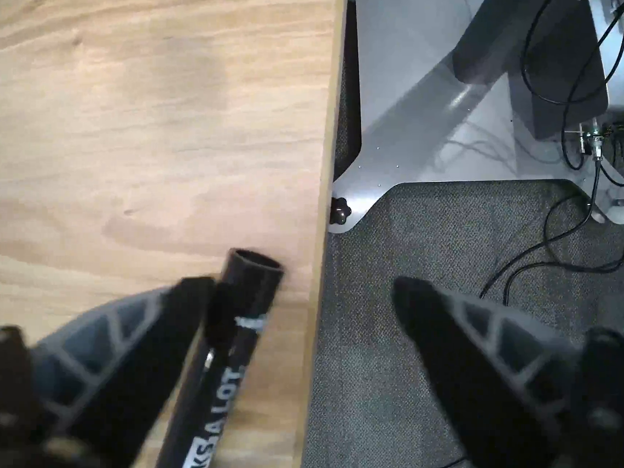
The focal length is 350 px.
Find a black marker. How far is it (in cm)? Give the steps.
Position in the image: (216, 385)
Edge pixels: (179, 395), (228, 413)
Apparent size = √((228 - 179)² + (413 - 395)²) = 52 px
True size ≈ 1.6 cm
Distance from the camera = focal length × true size / apparent size = 350 × 1.6 / 52 = 10.8 cm
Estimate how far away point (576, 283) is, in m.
0.787
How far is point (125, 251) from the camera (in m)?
0.127
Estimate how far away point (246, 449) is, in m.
0.117
